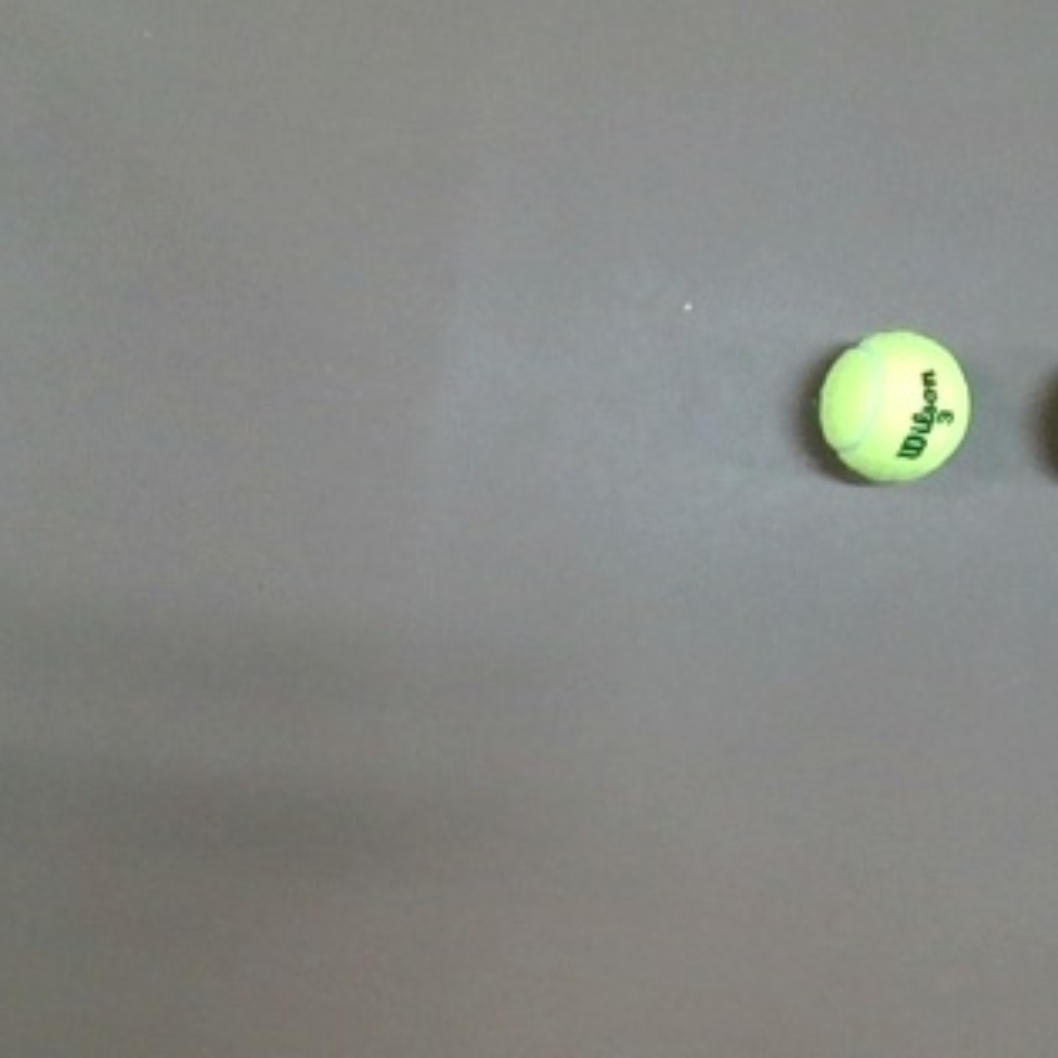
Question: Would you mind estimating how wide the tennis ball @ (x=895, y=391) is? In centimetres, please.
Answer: 6.6 cm

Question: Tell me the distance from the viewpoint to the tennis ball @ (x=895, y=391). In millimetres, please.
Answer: 578 mm

